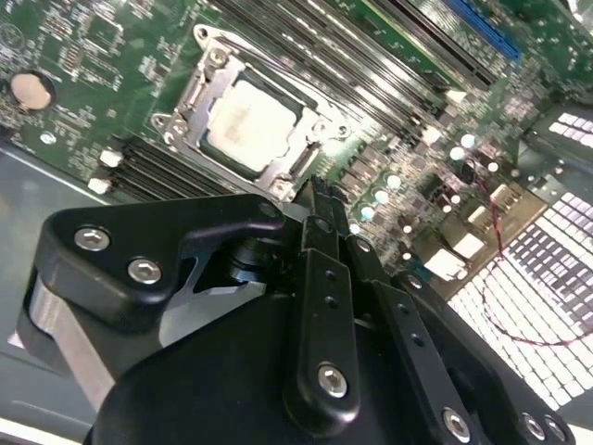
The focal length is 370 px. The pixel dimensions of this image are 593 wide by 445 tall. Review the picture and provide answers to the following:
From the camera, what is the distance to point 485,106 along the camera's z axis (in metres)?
0.216

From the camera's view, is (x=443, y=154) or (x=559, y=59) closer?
(x=559, y=59)

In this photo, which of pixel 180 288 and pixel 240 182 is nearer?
pixel 180 288

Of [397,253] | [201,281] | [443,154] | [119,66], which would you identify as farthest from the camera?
[397,253]

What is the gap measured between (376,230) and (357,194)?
0.104 ft

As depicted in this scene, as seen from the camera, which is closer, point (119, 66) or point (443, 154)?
point (119, 66)

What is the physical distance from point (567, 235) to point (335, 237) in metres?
0.148

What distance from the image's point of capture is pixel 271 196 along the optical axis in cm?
24.0

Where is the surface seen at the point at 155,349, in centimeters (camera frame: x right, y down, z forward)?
(-2.6, 2.4, 6.8)

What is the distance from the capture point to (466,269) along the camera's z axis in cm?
23.6

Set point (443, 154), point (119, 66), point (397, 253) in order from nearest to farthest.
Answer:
1. point (119, 66)
2. point (443, 154)
3. point (397, 253)

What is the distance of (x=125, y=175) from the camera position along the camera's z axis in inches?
8.95

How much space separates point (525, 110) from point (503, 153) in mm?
27

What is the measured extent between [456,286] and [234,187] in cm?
15.8

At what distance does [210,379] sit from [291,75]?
180 millimetres

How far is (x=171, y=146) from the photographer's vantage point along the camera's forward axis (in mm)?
221

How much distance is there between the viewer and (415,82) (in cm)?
20.7

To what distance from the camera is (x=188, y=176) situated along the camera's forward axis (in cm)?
23.2

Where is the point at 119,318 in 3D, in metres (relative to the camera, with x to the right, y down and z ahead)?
(-0.032, 0.018, 0.066)

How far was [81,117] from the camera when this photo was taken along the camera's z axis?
0.706ft

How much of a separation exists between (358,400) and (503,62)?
8.46 inches

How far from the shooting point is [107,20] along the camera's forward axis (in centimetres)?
19.2

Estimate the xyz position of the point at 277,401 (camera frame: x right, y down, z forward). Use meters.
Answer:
(-0.003, 0.031, 0.062)
